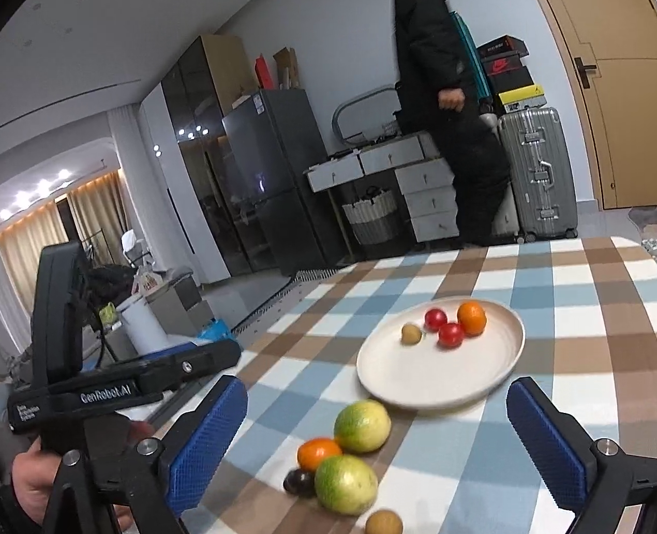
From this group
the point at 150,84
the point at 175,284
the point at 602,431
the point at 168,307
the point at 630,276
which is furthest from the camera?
the point at 150,84

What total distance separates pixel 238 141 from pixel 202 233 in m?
1.332

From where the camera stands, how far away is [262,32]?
2.464 metres

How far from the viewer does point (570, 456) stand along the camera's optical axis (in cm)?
5.2

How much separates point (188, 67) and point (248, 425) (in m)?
3.616

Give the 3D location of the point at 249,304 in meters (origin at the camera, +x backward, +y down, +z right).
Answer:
(-2.668, 0.312, -0.689)

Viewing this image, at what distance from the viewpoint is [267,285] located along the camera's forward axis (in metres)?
2.958

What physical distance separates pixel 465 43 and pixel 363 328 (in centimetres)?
177.5

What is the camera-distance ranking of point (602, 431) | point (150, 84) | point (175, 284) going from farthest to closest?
point (150, 84), point (175, 284), point (602, 431)

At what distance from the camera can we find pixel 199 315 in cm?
192.9

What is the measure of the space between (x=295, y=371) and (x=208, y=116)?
10.241 ft

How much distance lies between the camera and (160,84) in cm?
295.0

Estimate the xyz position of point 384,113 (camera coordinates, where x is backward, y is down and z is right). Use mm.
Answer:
(-2189, -1178, 383)

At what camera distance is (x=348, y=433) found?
26.1cm

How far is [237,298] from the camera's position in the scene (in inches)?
116.49

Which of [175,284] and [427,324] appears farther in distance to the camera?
[175,284]

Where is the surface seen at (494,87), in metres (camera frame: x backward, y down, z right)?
(-1.456, -1.086, 0.914)

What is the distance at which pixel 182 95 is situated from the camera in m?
2.883

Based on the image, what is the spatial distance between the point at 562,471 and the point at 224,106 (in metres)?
3.063

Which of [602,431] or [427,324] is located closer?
[602,431]

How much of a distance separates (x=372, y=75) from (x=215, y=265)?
258.8 cm

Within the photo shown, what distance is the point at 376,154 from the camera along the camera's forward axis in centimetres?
194.9

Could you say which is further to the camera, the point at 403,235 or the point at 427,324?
the point at 403,235
